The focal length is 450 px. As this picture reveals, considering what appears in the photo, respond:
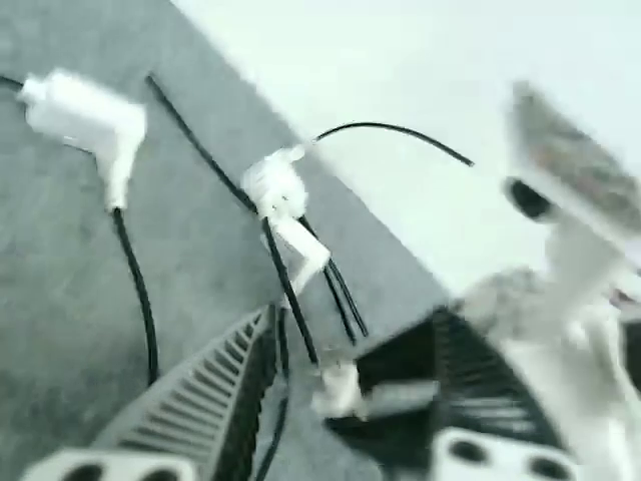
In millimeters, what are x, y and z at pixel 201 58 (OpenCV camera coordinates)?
(-98, -154, 382)

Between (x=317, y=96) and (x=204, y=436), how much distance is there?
413mm

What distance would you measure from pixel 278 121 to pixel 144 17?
154 mm

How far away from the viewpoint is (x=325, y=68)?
0.431m

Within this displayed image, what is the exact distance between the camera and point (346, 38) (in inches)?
16.24

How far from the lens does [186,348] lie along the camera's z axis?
0.238 meters

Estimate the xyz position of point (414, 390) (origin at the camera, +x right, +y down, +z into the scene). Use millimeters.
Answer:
(39, 61, 186)

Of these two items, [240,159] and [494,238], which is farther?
[494,238]

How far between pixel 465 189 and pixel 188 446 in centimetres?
52.5

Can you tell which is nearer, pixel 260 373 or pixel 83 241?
pixel 260 373

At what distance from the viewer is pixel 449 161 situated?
521mm

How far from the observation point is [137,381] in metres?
0.207

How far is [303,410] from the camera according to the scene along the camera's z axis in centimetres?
29.5

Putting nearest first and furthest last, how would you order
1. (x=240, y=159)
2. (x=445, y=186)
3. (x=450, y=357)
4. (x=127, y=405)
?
1. (x=450, y=357)
2. (x=127, y=405)
3. (x=240, y=159)
4. (x=445, y=186)

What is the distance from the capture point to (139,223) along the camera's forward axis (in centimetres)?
24.7

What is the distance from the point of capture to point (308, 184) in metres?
0.450

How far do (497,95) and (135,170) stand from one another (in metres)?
0.366

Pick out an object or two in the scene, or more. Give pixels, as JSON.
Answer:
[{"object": "black cable", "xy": [286, 290]}]
